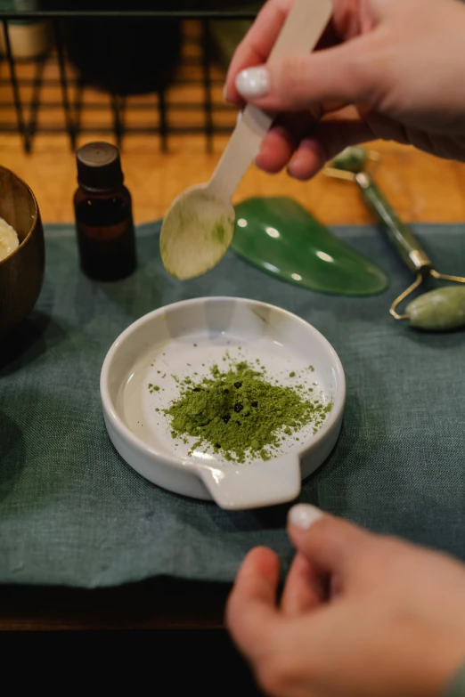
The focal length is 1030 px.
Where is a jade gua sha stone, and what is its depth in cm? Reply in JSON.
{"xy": [301, 248], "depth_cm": 53.8}
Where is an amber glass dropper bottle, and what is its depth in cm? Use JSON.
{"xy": [102, 214], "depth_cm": 50.7}
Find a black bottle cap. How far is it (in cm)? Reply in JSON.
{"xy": [99, 166], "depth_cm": 48.2}
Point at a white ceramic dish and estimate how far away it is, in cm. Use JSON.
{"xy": [198, 352], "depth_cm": 47.7}
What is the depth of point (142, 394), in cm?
45.5
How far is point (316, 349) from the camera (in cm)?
46.4
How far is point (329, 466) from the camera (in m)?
0.436
